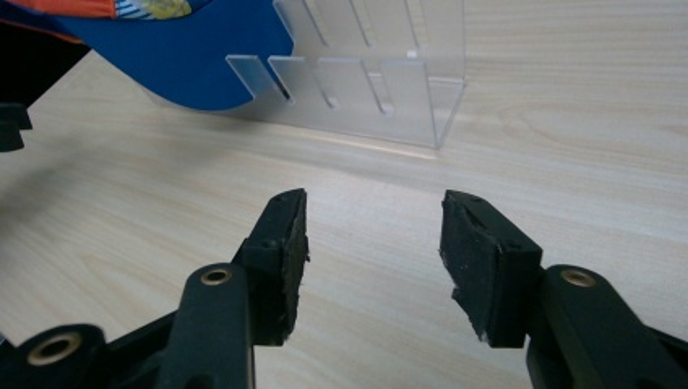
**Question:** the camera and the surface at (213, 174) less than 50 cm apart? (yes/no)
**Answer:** yes

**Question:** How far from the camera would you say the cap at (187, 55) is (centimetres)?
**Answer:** 23.3 cm

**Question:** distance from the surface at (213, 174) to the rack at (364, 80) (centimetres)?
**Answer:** 15.0 cm

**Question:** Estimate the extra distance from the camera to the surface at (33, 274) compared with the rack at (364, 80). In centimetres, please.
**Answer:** 8.2 cm

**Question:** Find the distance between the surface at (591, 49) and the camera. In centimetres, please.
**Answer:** 23.2 cm

